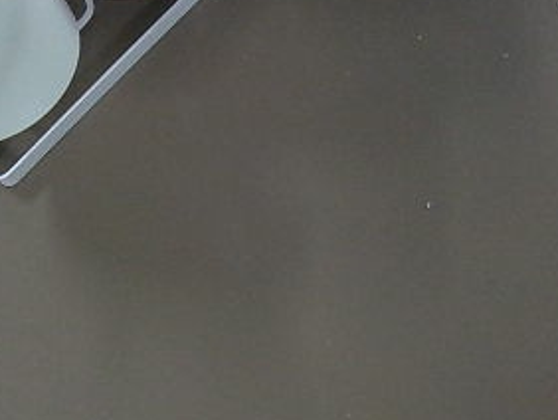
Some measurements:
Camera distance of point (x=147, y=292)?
Its depth is about 40.1 centimetres.
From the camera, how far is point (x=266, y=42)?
Maybe 42.4 centimetres.
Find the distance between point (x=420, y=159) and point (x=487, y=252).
The distance is about 5.0 centimetres.
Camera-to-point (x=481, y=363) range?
39.3 centimetres.
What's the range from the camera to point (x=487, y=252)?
The camera is 40.3 centimetres from point (x=487, y=252).
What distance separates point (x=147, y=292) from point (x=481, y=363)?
Approximately 14.7 centimetres.
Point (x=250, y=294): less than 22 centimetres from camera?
Nope.
